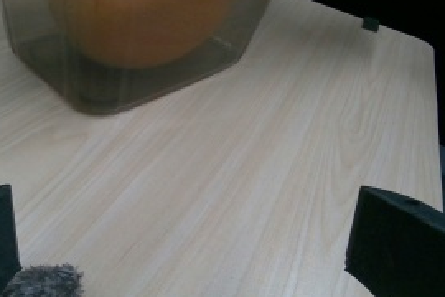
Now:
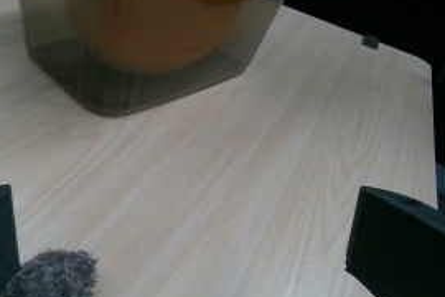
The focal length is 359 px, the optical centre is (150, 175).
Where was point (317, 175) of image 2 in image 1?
[316, 170]
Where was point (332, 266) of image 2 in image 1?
[332, 268]
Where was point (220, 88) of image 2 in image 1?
[213, 80]
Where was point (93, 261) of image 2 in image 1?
[78, 276]
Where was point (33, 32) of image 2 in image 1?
[15, 29]
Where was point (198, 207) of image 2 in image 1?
[191, 209]
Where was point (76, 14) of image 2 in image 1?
[56, 9]
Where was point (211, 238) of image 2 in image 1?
[205, 242]
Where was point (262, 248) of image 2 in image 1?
[259, 251]
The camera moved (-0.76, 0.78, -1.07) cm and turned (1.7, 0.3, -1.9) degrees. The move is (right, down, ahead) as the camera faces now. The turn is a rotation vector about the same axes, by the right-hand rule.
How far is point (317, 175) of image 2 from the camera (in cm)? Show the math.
Match in image 1: (316, 170)
Lens distortion: small
With the camera's turn undone = (316, 170) rotated by (-1.7, -0.3, 1.9) degrees = (314, 186)
Disparity in y = 186 - 175 = 11 px
Pixels from centre = 186 - 175 = 11 px
Depth = (focal length * move down - pixels from centre * move ahead) / disparity = (359 * 0.78 - 11 * (-1.07)) / 11 = (280.02 - (-11.77)) / 11 = 291.79 / 11 = 26.5 cm
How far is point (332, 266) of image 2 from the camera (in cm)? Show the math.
Match in image 1: (332, 268)
Lens distortion: small
With the camera's turn undone = (332, 268) rotated by (-1.7, -0.3, 1.9) degrees = (328, 285)
Disparity in y = 285 - 266 = 19 px
Pixels from centre = 285 - 175 = 110 px
Depth = (focal length * move down - pixels from centre * move ahead) / disparity = (359 * 0.78 - 110 * (-1.07)) / 19 = (280.02 - (-117.7)) / 19 = 397.72 / 19 = 20.9 cm
